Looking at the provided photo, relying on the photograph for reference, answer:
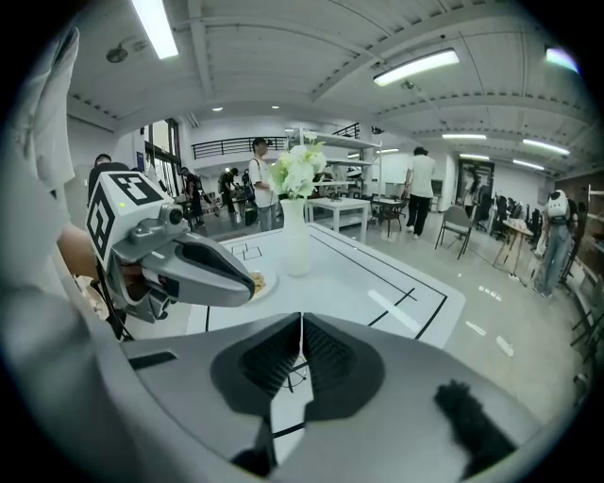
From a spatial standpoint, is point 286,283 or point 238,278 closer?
point 238,278

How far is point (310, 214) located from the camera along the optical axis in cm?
240.8

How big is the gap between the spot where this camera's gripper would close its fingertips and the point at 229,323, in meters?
0.236

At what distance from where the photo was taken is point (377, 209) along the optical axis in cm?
318.1

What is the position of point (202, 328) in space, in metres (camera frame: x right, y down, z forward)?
(-0.212, 0.181, 0.228)

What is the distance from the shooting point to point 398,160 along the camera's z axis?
4.112m

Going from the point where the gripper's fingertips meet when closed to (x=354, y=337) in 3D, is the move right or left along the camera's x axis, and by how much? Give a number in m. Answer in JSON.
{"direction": "right", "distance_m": 0.033}

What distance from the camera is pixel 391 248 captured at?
2.195m

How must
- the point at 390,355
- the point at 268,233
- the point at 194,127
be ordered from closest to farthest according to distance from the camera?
the point at 390,355 < the point at 268,233 < the point at 194,127

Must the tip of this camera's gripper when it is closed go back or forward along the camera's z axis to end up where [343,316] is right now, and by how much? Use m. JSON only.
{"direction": "forward", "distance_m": 0.150}

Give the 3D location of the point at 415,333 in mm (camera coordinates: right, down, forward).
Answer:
(203, 168, 192)

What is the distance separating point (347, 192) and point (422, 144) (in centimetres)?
398.7

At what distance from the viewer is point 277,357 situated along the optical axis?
0.070 metres

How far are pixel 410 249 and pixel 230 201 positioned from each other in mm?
4536

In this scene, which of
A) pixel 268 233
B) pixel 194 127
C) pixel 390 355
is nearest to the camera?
pixel 390 355

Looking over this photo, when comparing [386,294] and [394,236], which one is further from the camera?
[394,236]

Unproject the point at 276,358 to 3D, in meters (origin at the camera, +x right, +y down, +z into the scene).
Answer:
(-0.017, 0.068, 0.068)

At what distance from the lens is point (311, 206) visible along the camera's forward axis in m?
2.307

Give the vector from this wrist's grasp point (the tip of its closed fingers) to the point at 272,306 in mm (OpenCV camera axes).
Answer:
(-65, 90, 188)

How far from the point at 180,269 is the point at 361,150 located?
4057mm

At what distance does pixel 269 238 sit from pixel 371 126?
4208 millimetres

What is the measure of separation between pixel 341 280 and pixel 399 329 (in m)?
0.181

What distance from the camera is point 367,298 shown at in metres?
0.292

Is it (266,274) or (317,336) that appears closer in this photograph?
(317,336)

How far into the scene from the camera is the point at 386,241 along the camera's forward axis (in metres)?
2.433

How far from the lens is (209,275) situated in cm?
10.8

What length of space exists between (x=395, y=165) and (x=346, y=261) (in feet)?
18.628
